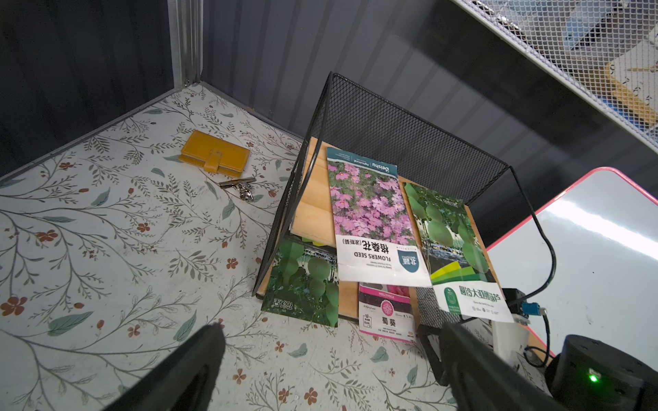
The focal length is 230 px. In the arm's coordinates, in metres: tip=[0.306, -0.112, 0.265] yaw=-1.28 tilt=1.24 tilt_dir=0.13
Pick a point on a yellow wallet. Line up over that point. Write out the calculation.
Yellow wallet: pixel (206, 151)
Where the gripper would land: (234, 393)
Error right in the picture: about -0.138 m
Error up in the picture: about 0.321 m
Picture right, in the arm's axes = (cos(yaw), sin(yaw)) = (cos(-1.28), sin(-1.28)) = (0.287, -0.958)
Picture up, in the arm's axes = (-sin(yaw), cos(yaw)) = (0.958, 0.287)
Move = error right * picture right + error up * picture up = -0.138 * (0.287, -0.958) + 0.321 * (0.958, 0.287) = (0.268, 0.224) m
Target = tip + move = (0.306, -0.112) + (0.268, 0.224) = (0.574, 0.112) m
Distance to move = sqrt(0.268^2 + 0.224^2) = 0.349 m
Lined up to begin with (within 0.02 m)? 0.349 >= 0.02, so no
